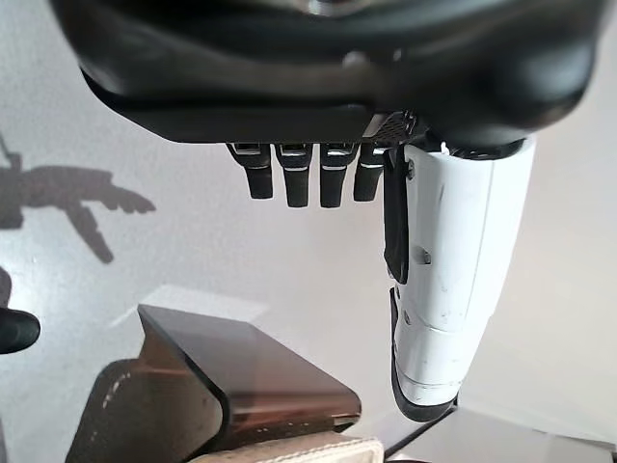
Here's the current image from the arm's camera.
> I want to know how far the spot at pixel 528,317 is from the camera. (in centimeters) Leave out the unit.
135
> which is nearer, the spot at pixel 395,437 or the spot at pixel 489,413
spot at pixel 395,437
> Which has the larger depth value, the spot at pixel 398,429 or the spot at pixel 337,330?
spot at pixel 398,429
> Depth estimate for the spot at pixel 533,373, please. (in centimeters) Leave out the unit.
135
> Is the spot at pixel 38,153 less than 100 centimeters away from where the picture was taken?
Yes
